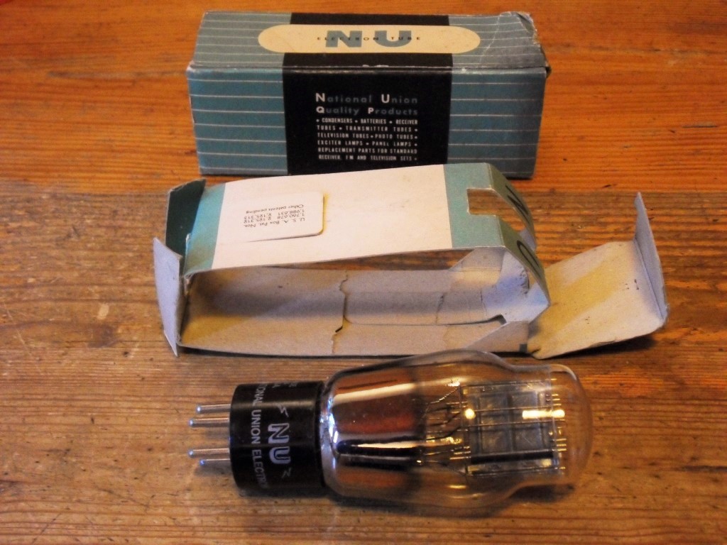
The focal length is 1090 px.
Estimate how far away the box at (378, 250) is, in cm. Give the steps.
Endpoints: (153, 257), (661, 263)
Real size: about 20.0 cm
Size in the image = sqrt((661 - 153)^2 + (263 - 257)^2) = 508 px
Depth = focal length * real size / size in the image = 1090 * 20.0 / 508 = 42.9 cm
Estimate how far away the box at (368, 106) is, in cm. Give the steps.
Endpoints: (188, 94), (545, 94)
Real size: about 16.9 cm
Size in the image = 545 - 188 = 357 px
Depth = focal length * real size / size in the image = 1090 * 16.9 / 357 = 51.6 cm
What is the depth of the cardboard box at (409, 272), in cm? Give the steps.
Endpoints: (153, 259), (661, 262)
Real size: about 19.9 cm
Size in the image = sqrt((661 - 153)^2 + (262 - 259)^2) = 508 px
Depth = focal length * real size / size in the image = 1090 * 19.9 / 508 = 42.7 cm
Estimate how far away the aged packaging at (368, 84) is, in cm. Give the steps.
Endpoints: (188, 93), (543, 93)
Real size: about 16.8 cm
Size in the image = 543 - 188 = 355 px
Depth = focal length * real size / size in the image = 1090 * 16.8 / 355 = 51.6 cm
